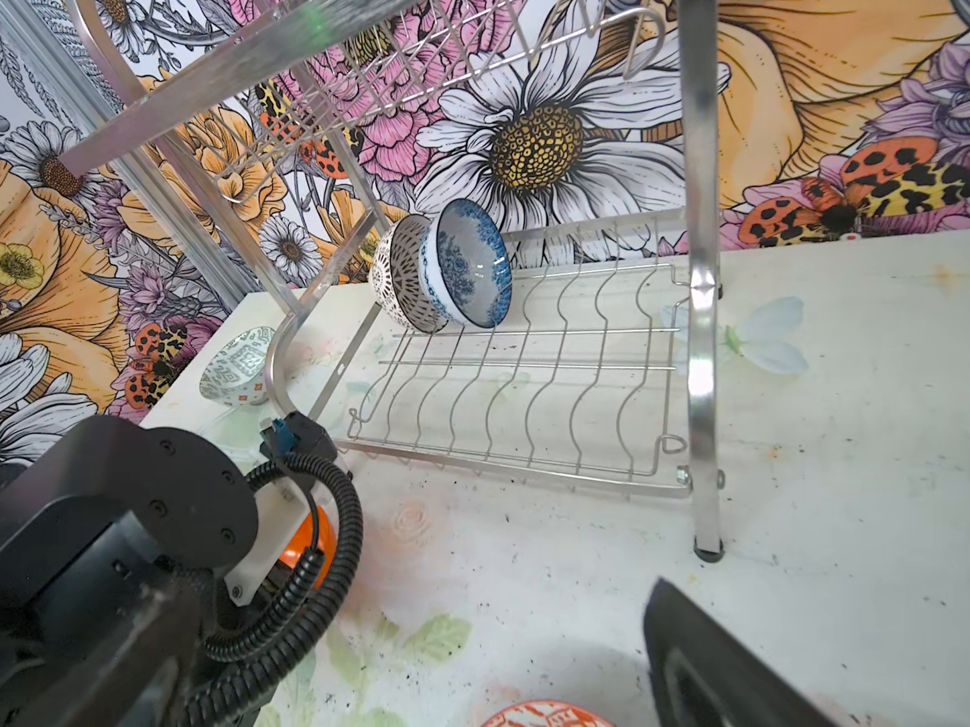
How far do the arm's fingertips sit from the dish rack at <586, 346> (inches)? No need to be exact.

It's 15 in.

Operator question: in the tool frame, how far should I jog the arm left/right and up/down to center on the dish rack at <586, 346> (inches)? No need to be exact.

To line the gripper up with the dish rack at <586, 346> in its own frame, it should move 7 in to the right and 4 in down.

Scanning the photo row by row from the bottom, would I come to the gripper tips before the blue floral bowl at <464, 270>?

Yes.

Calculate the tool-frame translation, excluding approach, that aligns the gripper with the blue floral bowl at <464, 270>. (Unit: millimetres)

The in-plane displacement from the gripper axis to the blue floral bowl at <464, 270> amounts to 54 mm to the right and 57 mm down.

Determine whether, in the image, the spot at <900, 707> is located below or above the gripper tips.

The spot at <900, 707> appears below the gripper tips in the image.

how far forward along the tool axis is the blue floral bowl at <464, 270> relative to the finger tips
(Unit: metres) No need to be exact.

The blue floral bowl at <464, 270> is 0.40 m ahead.

